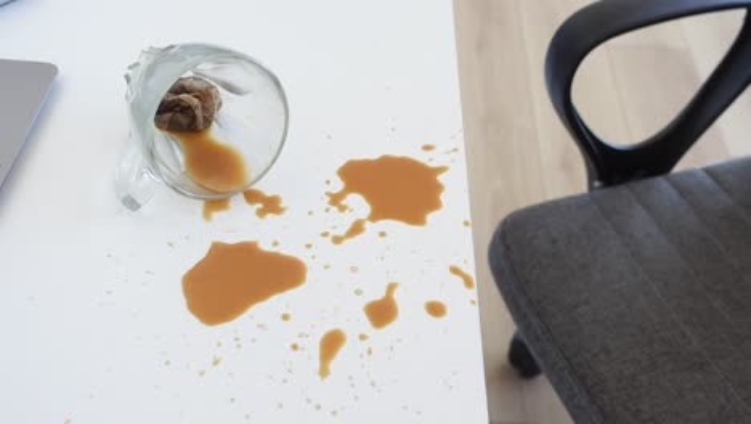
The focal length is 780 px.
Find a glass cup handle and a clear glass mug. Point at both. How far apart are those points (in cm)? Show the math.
Glass cup handle: at (133, 177), depth ≈ 46.8 cm
Clear glass mug: at (233, 121), depth ≈ 45.9 cm
Gap across the image ≈ 7.0 cm
Depth gap = 46.8 - 45.9 = 0.9 cm
Total distance = sqrt(gap across the image^2 + depth gap^2) = sqrt(7.0^2 + 0.9^2) = 7.1 cm
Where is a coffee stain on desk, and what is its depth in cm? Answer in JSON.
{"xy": [238, 280], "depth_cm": 44.0}
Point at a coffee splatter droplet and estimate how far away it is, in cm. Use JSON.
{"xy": [329, 350], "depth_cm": 41.5}
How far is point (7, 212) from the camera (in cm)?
46.5
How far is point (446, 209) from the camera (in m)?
0.463
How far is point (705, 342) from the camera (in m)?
0.522
